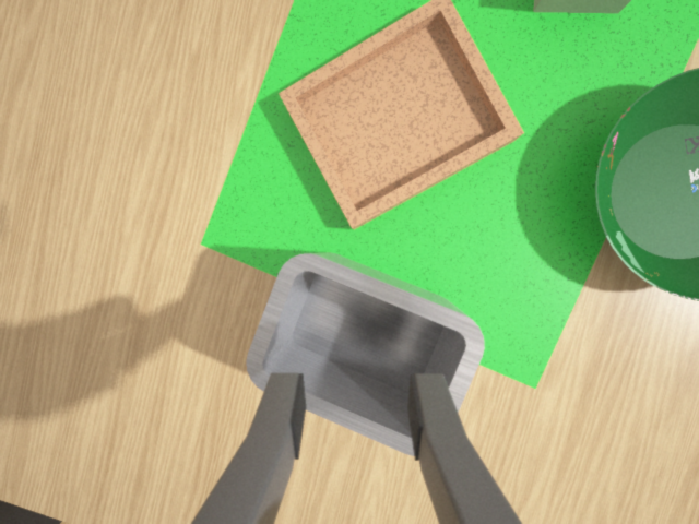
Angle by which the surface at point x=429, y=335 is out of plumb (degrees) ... 90°
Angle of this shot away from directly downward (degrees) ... 6°
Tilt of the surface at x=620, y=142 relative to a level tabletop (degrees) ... 47°
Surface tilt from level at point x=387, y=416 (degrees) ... 90°
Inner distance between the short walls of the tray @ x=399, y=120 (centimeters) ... 10 centimetres
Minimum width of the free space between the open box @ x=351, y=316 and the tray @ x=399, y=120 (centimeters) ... 2 centimetres
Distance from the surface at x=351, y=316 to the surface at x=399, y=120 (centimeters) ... 13 centimetres
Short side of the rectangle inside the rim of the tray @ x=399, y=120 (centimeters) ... 8 centimetres
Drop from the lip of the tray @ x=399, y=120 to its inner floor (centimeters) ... 1 centimetre
